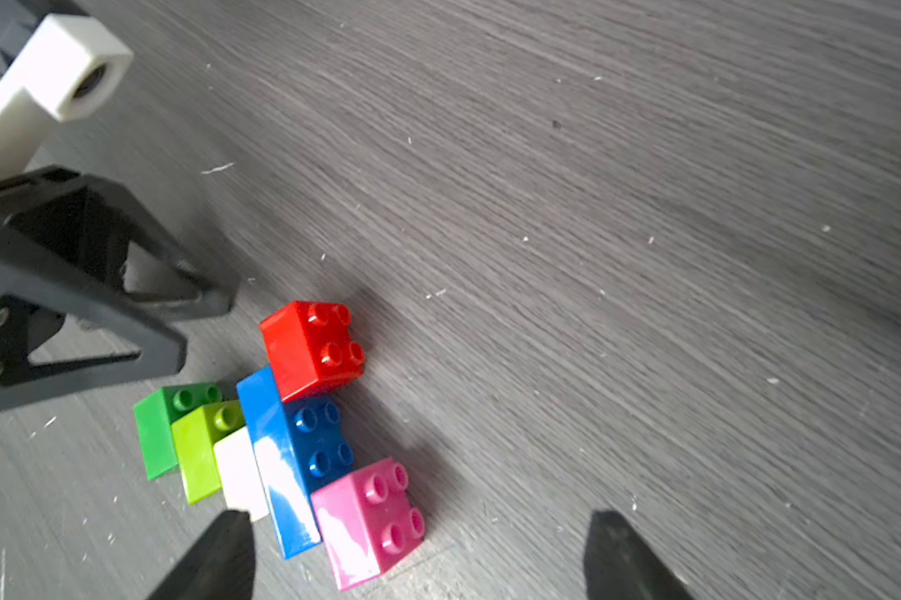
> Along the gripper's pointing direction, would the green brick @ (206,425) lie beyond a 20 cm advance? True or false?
False.
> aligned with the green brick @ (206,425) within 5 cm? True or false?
False.
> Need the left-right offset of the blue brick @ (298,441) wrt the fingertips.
5.4 cm left.
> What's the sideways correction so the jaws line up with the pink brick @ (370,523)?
2.4 cm left.
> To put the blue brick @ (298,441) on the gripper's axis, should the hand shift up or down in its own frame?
Down.
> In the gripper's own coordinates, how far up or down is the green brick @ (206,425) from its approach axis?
7.8 cm down.
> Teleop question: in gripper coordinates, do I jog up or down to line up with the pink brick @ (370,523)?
Down.
